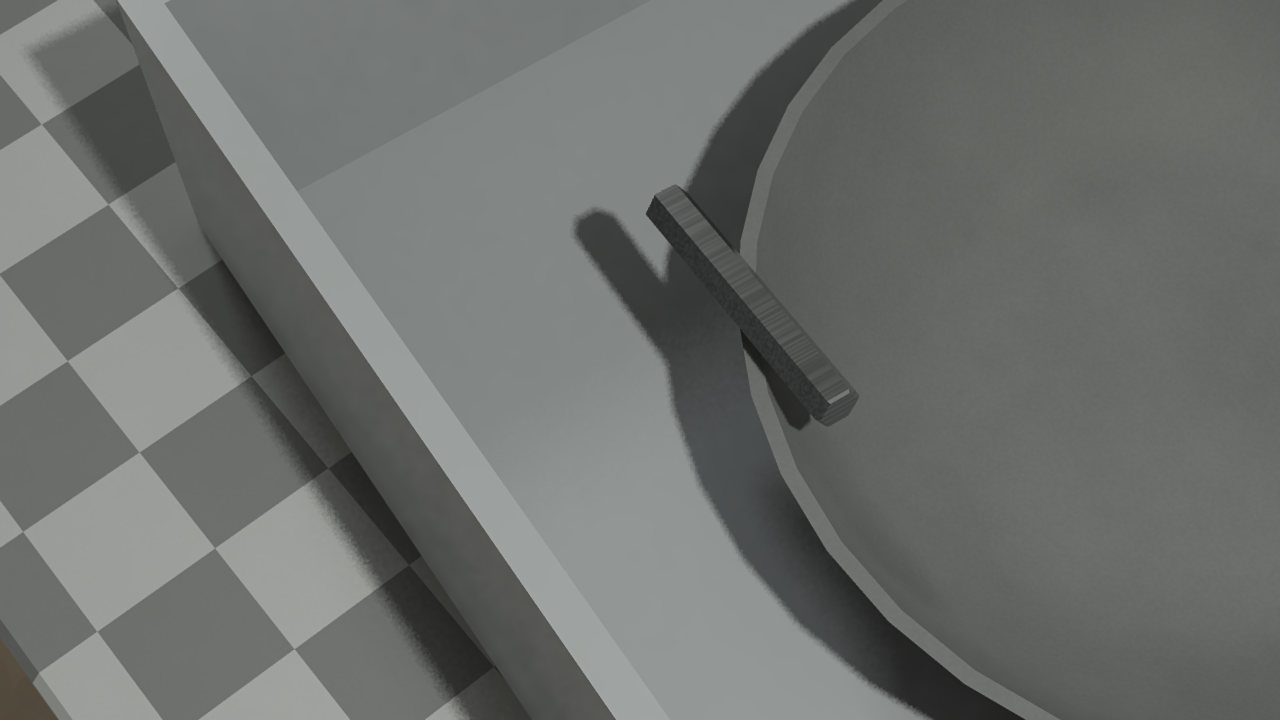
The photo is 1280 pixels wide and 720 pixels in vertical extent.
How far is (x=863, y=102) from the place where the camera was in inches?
15.92

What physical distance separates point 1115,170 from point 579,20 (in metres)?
0.117

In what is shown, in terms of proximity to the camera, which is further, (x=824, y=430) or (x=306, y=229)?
(x=824, y=430)

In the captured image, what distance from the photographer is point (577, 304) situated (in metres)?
0.418

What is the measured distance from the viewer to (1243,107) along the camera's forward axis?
42.5cm

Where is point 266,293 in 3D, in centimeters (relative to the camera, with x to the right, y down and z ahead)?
(-7.1, -1.3, 39.5)

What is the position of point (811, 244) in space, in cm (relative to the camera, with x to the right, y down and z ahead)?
(3.3, -2.2, 39.4)

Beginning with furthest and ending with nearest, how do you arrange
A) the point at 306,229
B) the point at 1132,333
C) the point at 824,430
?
the point at 1132,333
the point at 824,430
the point at 306,229

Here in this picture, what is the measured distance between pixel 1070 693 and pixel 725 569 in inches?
2.76

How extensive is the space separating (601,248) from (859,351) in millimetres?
61

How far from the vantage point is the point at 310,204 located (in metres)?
0.431

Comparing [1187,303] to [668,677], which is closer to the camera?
[668,677]

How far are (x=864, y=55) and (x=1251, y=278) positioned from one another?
0.091m

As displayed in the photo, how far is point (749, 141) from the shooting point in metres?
0.437

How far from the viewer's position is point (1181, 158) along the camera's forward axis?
0.426 metres

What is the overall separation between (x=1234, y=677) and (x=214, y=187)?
20.4 cm

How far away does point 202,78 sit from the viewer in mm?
357

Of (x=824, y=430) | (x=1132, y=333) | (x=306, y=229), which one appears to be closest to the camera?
(x=306, y=229)

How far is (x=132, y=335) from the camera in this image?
0.420 metres

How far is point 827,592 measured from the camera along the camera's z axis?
0.388m

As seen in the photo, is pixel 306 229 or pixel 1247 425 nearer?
pixel 306 229

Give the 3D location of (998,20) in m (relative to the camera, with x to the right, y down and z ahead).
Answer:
(0.072, -0.068, 0.416)

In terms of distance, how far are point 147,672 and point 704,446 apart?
4.45 inches
